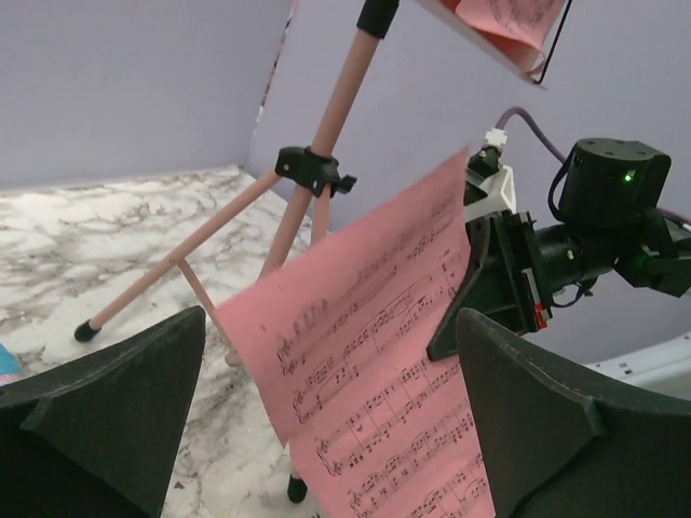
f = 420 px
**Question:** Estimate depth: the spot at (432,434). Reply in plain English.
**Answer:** In this image, the depth of the spot at (432,434) is roughly 12.7in.

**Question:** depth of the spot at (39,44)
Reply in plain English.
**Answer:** From the viewpoint of this photo, the spot at (39,44) is 22.1in away.

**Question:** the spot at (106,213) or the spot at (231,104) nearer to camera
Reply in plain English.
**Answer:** Between the spot at (106,213) and the spot at (231,104), the one that comes first in depth is the spot at (106,213).

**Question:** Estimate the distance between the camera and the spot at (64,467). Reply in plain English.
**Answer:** The scene depth at the spot at (64,467) is 3.0in.

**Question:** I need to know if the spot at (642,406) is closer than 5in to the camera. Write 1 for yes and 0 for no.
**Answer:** 1

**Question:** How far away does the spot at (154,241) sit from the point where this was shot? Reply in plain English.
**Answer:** The spot at (154,241) sits 26.0in from the camera.

